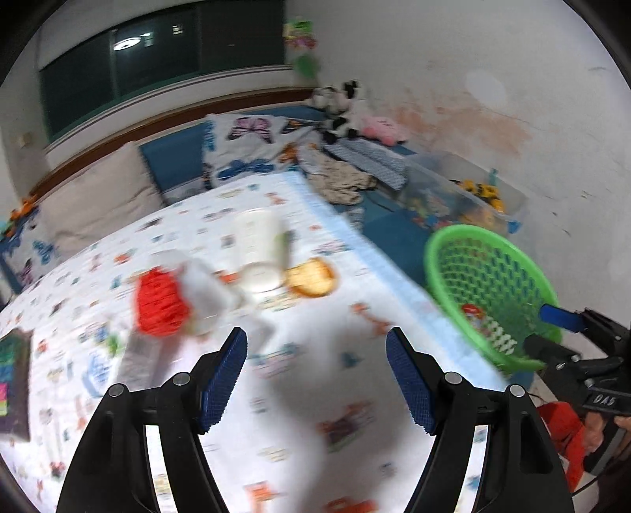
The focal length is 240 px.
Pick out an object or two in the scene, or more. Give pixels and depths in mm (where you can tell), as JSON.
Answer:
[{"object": "red net", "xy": [162, 302]}, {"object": "white paper cup", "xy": [256, 247], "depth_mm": 253}, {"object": "patterned bedsheet", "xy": [300, 395], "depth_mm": 195}, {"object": "orange peel", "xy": [312, 276], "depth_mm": 267}]

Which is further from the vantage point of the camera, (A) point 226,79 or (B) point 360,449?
(A) point 226,79

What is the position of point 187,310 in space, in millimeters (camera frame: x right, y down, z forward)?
(-105, 35, 180)

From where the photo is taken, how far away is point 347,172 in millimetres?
1022

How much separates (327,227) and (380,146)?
0.85 meters

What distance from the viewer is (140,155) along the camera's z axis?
78.3cm

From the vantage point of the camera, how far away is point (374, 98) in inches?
41.03

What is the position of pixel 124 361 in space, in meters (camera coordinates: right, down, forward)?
(-0.156, 0.076, 0.143)

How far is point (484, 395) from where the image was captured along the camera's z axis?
64mm

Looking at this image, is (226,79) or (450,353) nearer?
(450,353)

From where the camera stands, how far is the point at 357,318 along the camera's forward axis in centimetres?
25.2

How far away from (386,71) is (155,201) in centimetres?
126.7

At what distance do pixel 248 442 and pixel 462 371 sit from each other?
0.700 ft

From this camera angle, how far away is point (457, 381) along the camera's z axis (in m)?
0.07

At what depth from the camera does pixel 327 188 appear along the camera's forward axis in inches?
39.15

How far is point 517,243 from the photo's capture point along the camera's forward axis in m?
0.71

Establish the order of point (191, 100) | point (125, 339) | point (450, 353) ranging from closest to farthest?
point (125, 339)
point (450, 353)
point (191, 100)

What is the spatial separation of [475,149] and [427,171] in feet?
1.06
